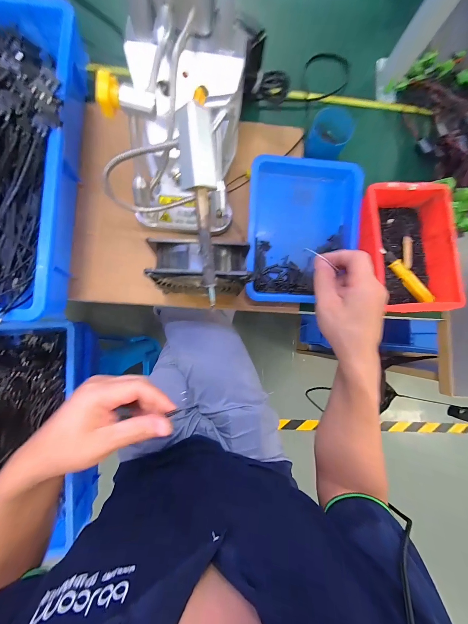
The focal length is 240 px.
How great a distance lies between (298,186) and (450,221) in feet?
0.773

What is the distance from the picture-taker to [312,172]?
37.3 cm

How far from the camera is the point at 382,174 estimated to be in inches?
17.96

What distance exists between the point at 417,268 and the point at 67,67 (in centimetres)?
60.6

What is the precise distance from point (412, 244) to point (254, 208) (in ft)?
0.924

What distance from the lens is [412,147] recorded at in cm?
44.1

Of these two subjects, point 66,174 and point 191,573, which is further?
point 66,174

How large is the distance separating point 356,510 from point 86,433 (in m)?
0.315

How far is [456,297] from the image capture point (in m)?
0.356

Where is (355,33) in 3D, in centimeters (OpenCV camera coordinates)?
(20.7, -47.5, 41.2)

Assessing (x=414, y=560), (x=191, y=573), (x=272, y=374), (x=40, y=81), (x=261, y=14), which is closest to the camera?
(x=191, y=573)

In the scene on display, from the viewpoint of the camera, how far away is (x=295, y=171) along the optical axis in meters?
0.371

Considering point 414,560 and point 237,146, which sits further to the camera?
point 237,146

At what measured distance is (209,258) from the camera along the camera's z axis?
0.246 metres

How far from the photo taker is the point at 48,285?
0.294 metres

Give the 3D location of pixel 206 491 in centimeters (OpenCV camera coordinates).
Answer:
(-3.6, 23.6, 31.7)

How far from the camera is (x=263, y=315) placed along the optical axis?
1142 millimetres

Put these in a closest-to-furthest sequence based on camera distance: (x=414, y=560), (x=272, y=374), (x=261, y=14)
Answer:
(x=414, y=560), (x=261, y=14), (x=272, y=374)

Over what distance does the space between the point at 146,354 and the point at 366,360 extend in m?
0.800

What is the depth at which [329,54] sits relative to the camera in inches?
16.89

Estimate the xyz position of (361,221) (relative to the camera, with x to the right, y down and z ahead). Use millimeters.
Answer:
(197, -140, 373)

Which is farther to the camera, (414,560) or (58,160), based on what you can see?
(58,160)

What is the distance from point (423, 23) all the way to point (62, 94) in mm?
543
